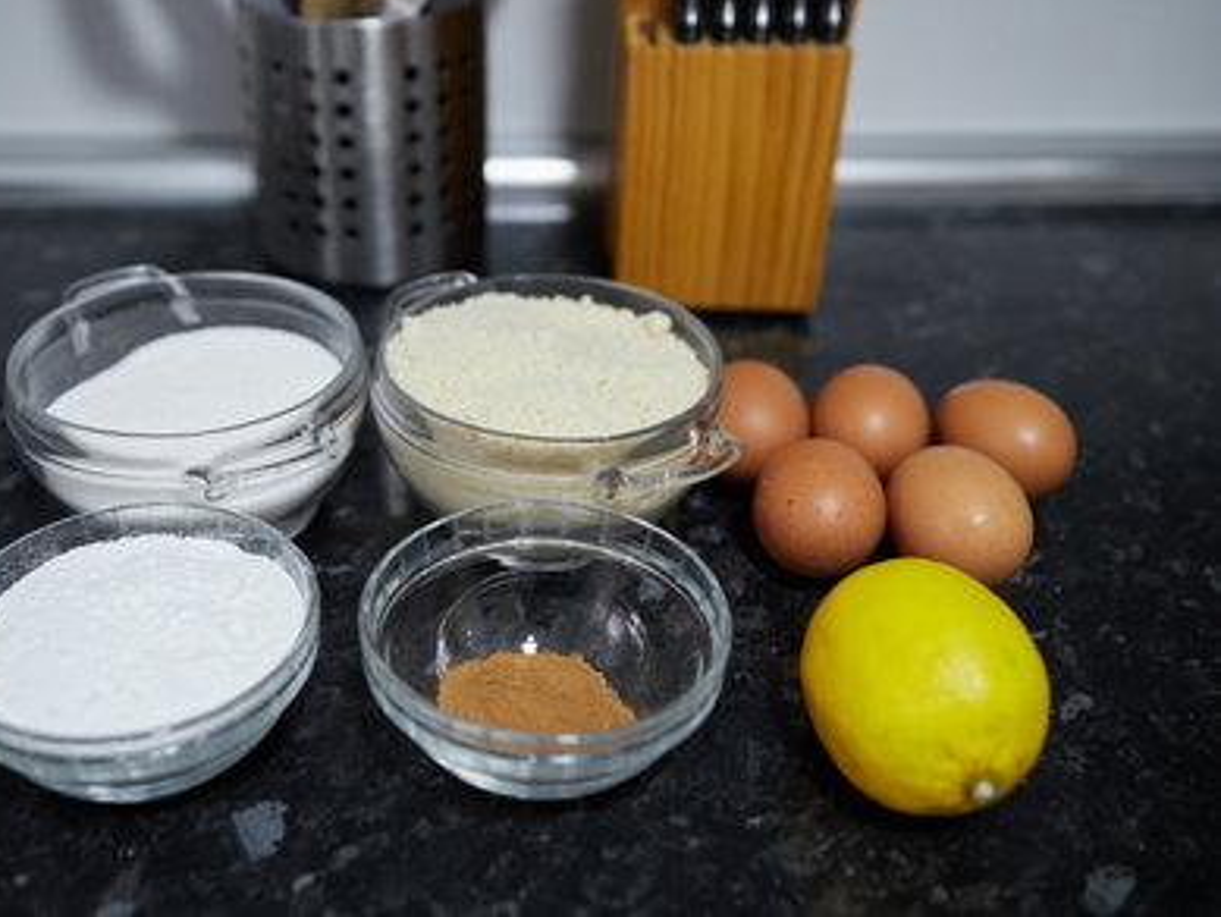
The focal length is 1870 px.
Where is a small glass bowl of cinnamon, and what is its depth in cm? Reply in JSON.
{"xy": [544, 645], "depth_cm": 62.6}
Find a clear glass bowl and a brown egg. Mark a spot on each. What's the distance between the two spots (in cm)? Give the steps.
Clear glass bowl: at (142, 748), depth ≈ 53.5 cm
Brown egg: at (962, 513), depth ≈ 63.0 cm
Gap in the image plane ≈ 26.5 cm
Depth gap = 63.0 - 53.5 = 9.5 cm
Distance = sqrt(gap in the image plane^2 + depth gap^2) = sqrt(26.5^2 + 9.5^2) = 28.2 cm
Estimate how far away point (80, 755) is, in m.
0.531
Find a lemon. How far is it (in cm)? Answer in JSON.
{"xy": [924, 689], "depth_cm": 53.9}
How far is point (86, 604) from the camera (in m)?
0.589
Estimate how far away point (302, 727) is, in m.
0.603
